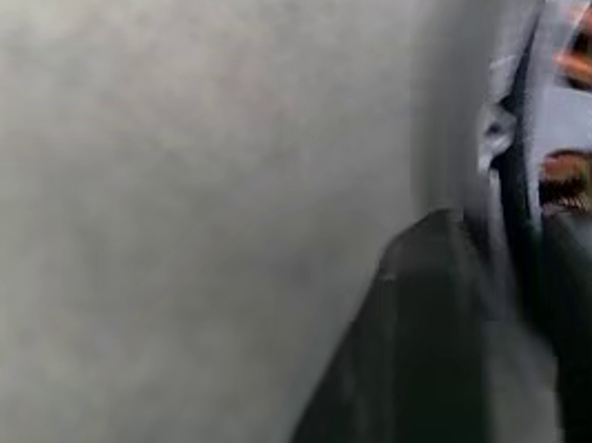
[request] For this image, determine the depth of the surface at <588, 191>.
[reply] I'd say 10.4 centimetres.
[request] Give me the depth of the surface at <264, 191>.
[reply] Roughly 10.0 centimetres from the viewpoint.
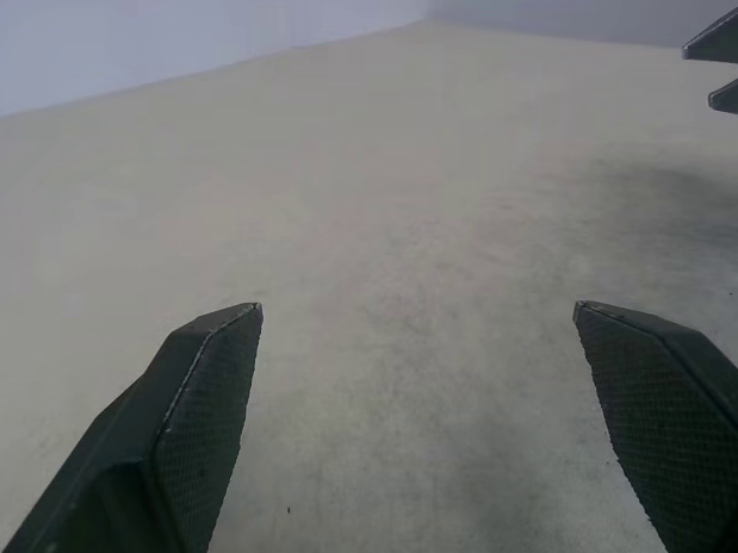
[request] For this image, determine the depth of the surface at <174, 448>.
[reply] I'd say 6.2 centimetres.
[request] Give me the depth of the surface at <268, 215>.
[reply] Roughly 26.9 centimetres from the viewpoint.
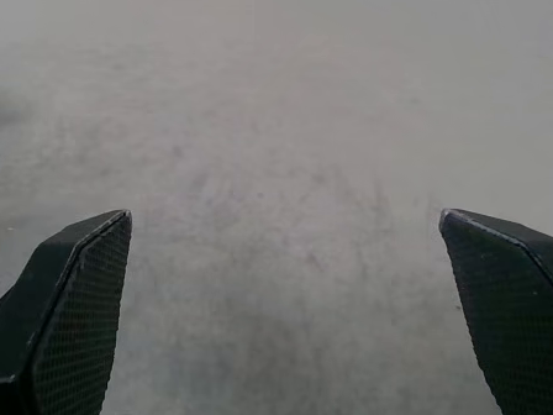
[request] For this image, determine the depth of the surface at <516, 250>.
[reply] I'd say 8.0 centimetres.
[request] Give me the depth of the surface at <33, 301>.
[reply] Roughly 6.4 centimetres from the viewpoint.
